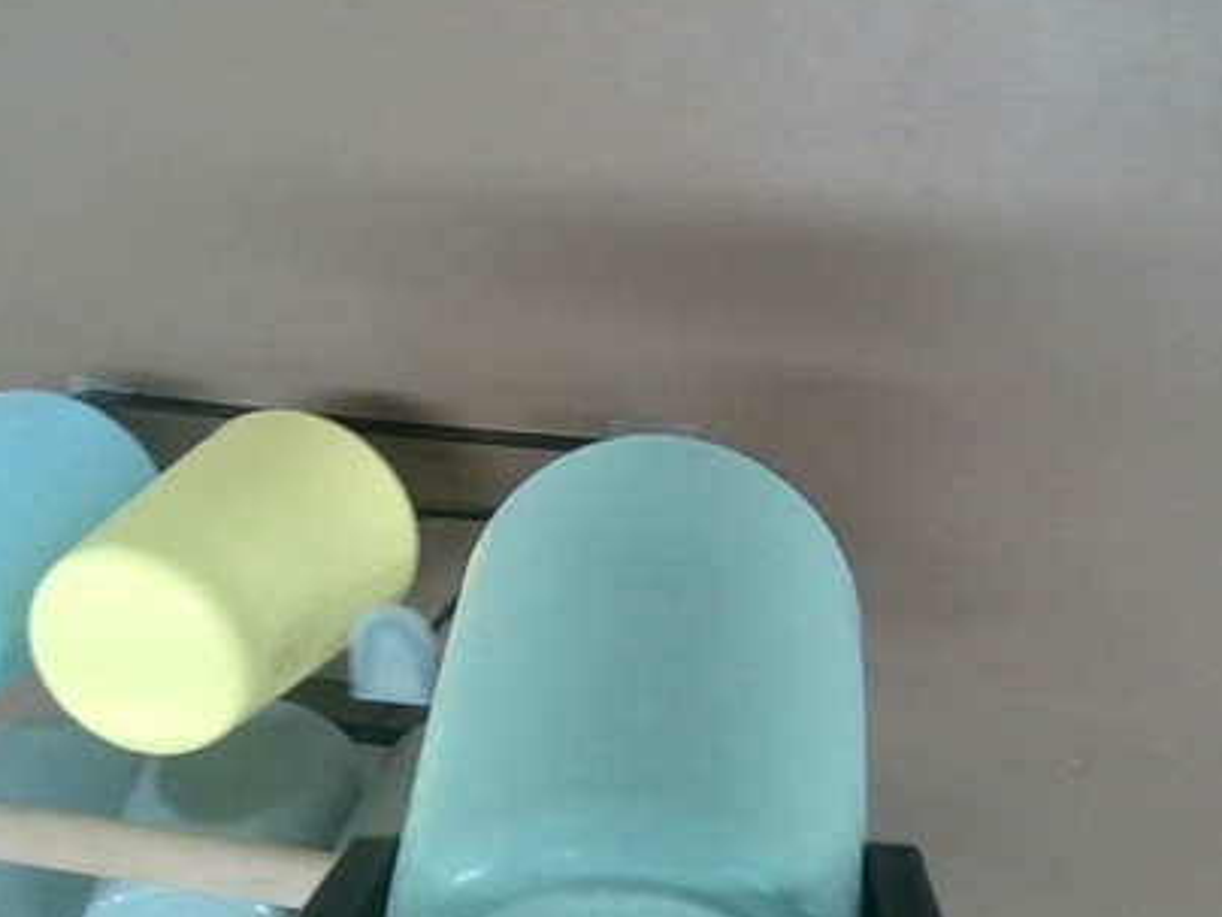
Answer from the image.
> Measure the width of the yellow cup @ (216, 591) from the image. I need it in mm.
approx. 61mm
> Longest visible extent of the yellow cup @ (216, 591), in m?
approx. 0.103m
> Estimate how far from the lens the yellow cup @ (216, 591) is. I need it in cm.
approx. 27.7cm
